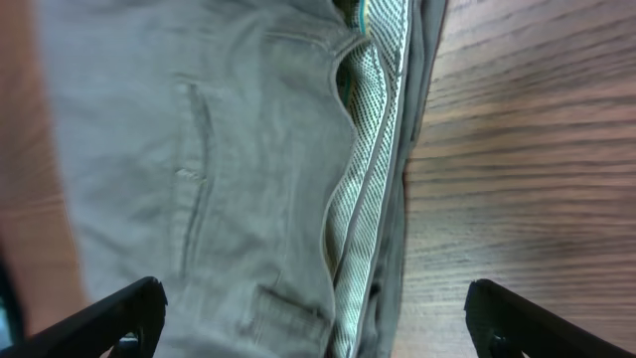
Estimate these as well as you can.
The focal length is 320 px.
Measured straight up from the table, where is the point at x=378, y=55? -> It's 2.2 cm up.
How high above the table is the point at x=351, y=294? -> Its height is 2.4 cm.
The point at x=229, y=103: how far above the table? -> Its height is 1.6 cm.
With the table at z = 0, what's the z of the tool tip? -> The tips are 10.2 cm up.
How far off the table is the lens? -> It's 17.5 cm up.
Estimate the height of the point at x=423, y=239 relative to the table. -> Its height is 0.0 cm.
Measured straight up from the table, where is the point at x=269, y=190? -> It's 1.9 cm up.
